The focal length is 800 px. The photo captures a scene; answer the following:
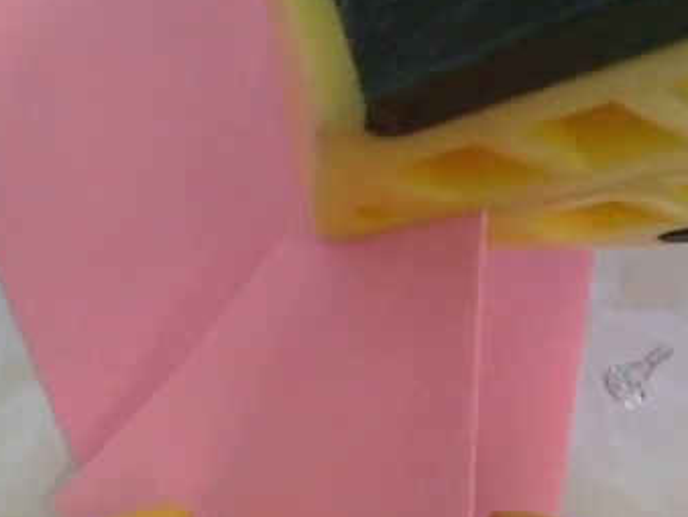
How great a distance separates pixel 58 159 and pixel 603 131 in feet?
0.369

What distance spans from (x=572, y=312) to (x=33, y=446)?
8.9cm

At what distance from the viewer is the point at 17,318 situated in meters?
0.128

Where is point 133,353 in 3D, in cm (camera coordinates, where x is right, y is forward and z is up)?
(-3.3, 12.4, -1.5)

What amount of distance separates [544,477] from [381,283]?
5.3 cm

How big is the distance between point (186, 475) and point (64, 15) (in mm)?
94

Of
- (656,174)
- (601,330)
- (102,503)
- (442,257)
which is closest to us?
(656,174)

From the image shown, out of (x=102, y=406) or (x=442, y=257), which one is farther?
(x=102, y=406)

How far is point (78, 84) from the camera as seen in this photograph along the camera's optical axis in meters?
0.146

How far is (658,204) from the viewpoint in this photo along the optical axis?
0.064m

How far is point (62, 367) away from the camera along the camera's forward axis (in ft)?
0.407

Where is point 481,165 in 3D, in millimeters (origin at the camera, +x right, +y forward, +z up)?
(10, 57, 7)

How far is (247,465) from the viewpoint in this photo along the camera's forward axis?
10.5 centimetres

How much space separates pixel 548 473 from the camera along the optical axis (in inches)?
4.85

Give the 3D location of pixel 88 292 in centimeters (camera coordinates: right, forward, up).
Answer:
(-4.1, 12.9, -0.5)

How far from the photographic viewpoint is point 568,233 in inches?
2.92

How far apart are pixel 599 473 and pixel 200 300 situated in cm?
6.8

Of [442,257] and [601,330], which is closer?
[442,257]

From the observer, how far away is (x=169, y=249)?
133 mm

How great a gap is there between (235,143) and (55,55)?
4.2cm

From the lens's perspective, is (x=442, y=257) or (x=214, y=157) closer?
(x=442, y=257)

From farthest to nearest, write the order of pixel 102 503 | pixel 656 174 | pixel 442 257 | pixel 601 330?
pixel 601 330 > pixel 102 503 > pixel 442 257 > pixel 656 174

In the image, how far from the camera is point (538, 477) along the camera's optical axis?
0.123m
